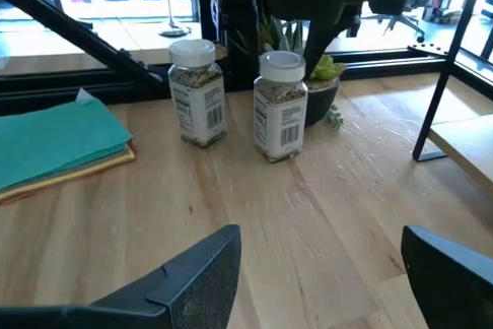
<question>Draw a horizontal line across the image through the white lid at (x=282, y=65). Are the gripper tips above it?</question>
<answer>No.</answer>
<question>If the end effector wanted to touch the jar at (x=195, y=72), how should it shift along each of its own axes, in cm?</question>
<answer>Approximately 10.6 cm to the left, 4.3 cm up and 24.0 cm forward.</answer>
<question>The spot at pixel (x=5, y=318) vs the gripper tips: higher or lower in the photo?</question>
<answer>In the photo, the spot at pixel (x=5, y=318) appears lower than the gripper tips.</answer>
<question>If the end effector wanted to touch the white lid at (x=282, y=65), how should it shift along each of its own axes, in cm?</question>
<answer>Approximately 2.0 cm to the left, 5.0 cm up and 22.2 cm forward.</answer>
